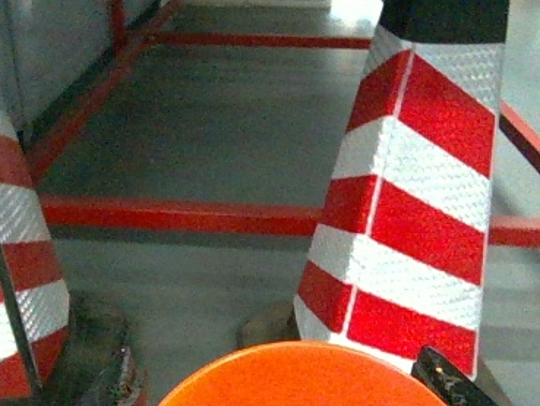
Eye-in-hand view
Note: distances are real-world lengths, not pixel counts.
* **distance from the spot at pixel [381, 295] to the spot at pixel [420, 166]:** 156 mm.
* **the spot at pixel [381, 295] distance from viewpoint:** 683 mm.
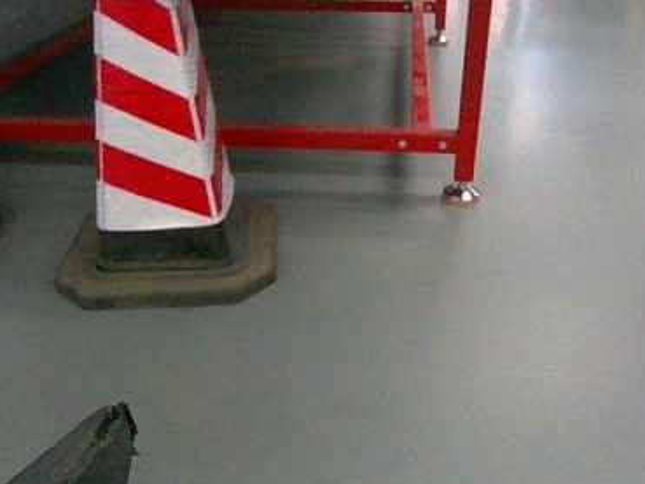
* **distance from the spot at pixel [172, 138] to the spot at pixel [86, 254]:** 283 mm.
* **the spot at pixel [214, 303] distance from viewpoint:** 1153 mm.
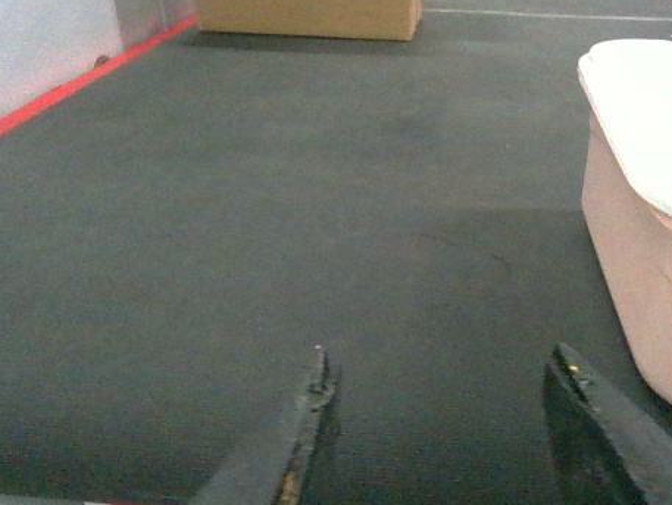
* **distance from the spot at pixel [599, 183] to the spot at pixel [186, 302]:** 353 mm.
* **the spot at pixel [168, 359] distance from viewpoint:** 437 mm.
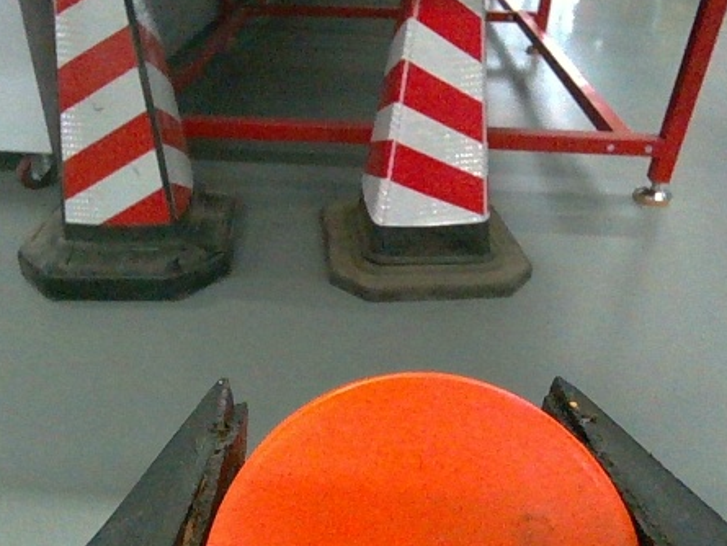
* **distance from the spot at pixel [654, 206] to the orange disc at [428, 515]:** 1578 mm.
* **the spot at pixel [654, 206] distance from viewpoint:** 1497 mm.
